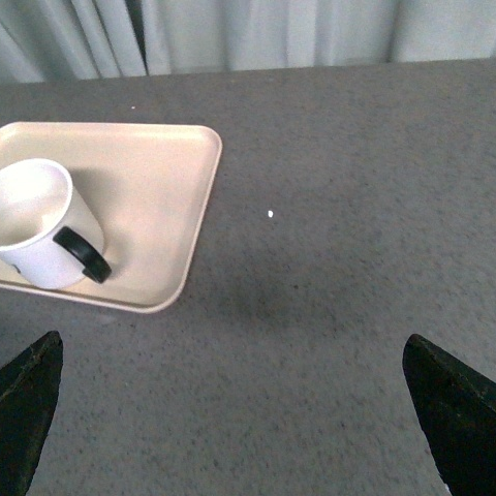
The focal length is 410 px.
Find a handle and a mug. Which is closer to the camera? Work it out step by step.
Handle: pixel (97, 269), depth ~ 34.3 cm
Mug: pixel (28, 216), depth ~ 38.9 cm
Comparison: 34.3 < 38.9
Closer: handle
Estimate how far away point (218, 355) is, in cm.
32.9
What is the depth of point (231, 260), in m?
0.374
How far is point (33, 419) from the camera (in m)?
0.084
